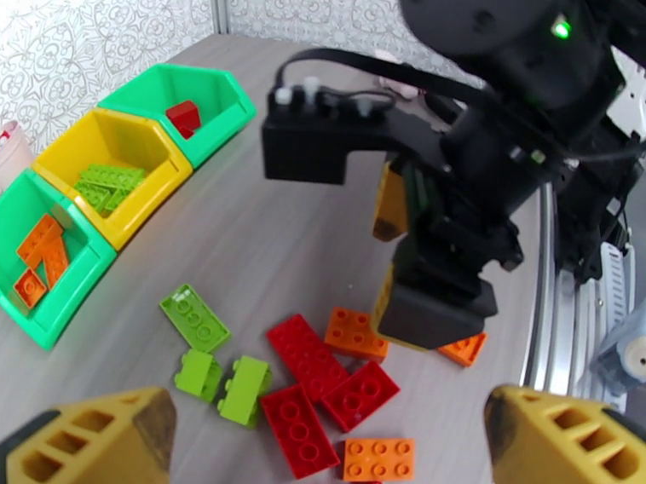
Q: Looking from the gripper camera, is the orange lego at (371, 459) or the yellow container at (108, 137) the one farther from the fingertips?
A: the yellow container
Q: I'm trying to figure out which is farther from the gripper's fingertips, the red lego at (307, 449) or the orange brick at (349, 337). Which is it?
A: the orange brick
